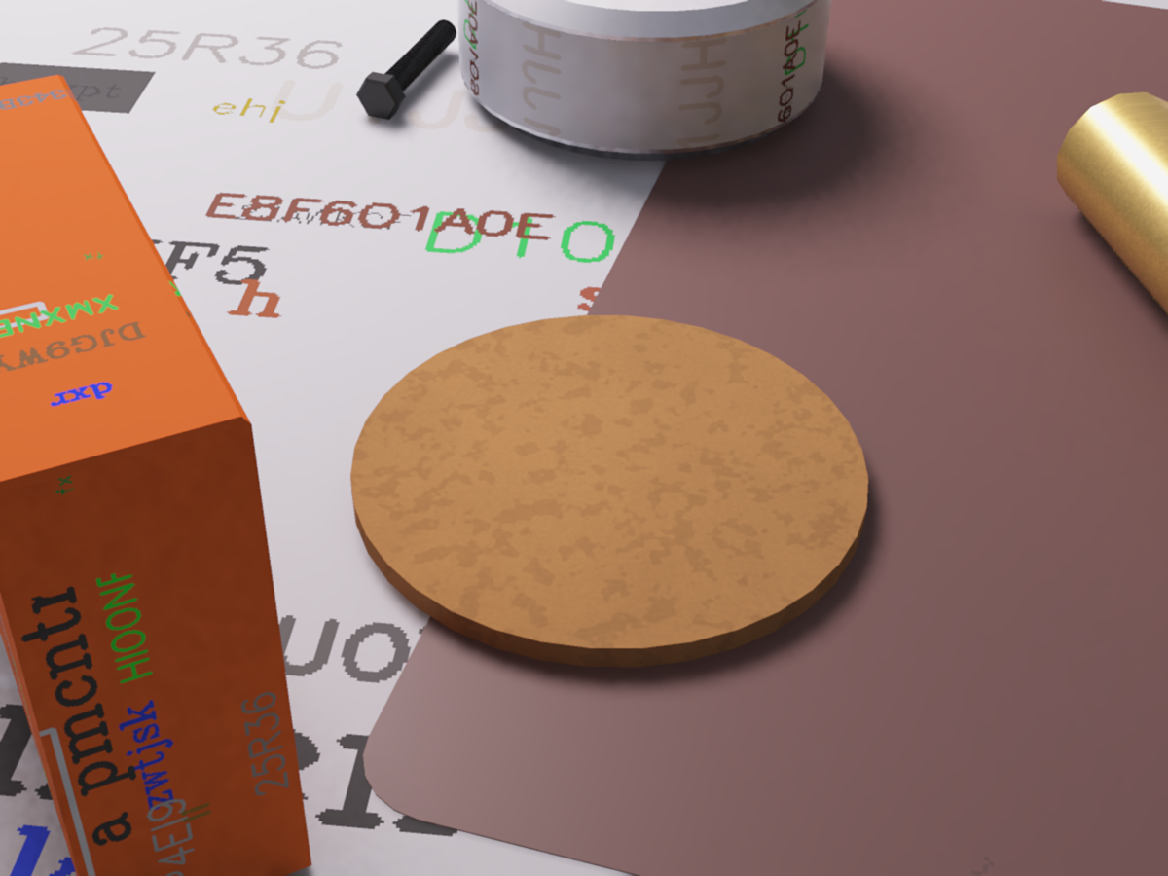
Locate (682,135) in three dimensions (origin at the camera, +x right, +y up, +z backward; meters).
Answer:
(0.021, 0.065, -0.365)

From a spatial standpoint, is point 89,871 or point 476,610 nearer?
point 89,871

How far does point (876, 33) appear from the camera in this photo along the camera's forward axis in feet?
1.39

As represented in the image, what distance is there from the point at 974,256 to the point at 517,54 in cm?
10.5

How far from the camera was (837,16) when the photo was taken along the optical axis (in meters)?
0.43

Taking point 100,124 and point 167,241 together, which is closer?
point 167,241

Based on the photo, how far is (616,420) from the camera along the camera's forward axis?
0.965 feet

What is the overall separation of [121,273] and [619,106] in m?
0.18

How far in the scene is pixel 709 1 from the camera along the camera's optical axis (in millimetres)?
354

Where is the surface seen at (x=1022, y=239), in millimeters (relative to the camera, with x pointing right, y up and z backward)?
(90, 41, -349)

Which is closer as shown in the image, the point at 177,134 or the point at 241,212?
the point at 241,212

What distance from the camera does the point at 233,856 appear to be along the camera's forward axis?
0.712 ft

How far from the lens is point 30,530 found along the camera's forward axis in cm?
17.3

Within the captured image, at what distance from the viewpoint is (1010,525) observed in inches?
11.06

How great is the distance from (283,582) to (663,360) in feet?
0.27

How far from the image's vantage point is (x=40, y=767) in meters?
0.24

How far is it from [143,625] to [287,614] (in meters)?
0.07
